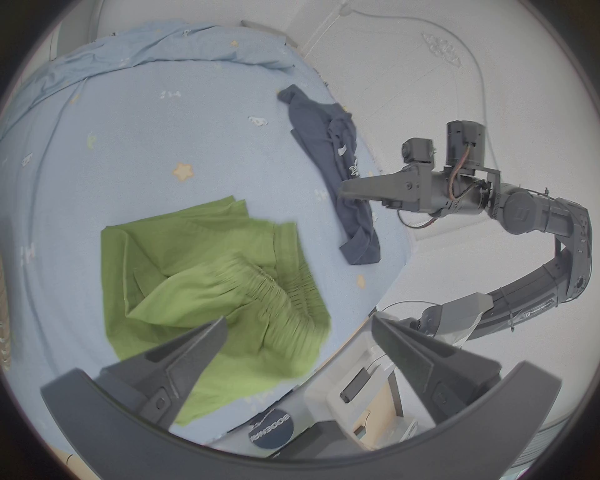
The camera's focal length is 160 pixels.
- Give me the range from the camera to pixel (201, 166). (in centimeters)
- 25.0 cm
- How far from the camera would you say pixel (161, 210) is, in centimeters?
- 19.9 cm
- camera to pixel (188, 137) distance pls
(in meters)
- 0.245 m
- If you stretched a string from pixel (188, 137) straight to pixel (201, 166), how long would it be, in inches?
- 3.0 in
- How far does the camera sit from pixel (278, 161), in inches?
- 13.8 in
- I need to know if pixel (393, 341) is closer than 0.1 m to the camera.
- Yep
